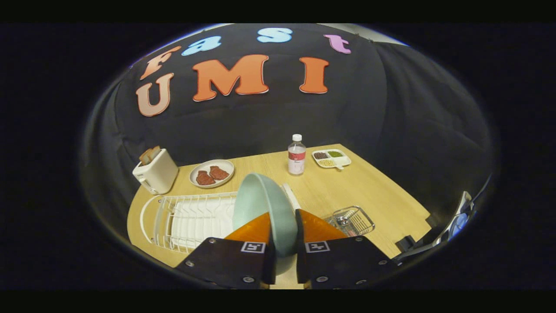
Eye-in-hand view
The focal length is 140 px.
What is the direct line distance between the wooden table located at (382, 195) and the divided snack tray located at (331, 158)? 0.296 m.
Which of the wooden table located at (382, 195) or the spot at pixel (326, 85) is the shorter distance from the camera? The wooden table located at (382, 195).
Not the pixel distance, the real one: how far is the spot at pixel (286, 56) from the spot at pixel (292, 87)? 0.186 m.
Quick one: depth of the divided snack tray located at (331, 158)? 0.611 m.
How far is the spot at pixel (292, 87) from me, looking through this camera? 0.591 m.
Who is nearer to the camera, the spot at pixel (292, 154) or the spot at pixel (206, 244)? The spot at pixel (206, 244).
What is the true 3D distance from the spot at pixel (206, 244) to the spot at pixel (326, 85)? 0.799 m.
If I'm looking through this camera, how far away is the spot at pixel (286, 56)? 0.474 m.
